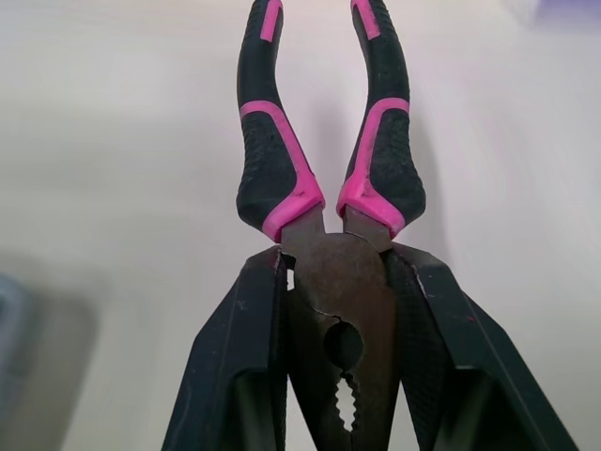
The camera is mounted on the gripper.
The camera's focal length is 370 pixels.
Prompt: What's the 3D distance the spot at (347, 437) to the pliers at (271, 178), in inches? No need to be exact. Digits only.
Response: 2

Prompt: What's the 3D distance the spot at (102, 307) to the spot at (230, 326), in inches? No need to be exact. Digits only.
Response: 3

Prompt: What's the 3D distance the spot at (429, 162) to the spot at (510, 369), in inches? No need to be exact. Digits only.
Response: 5

Prompt: Which is closer: the spot at (264, 167), the spot at (510, 369)?
Response: spot at (510, 369)

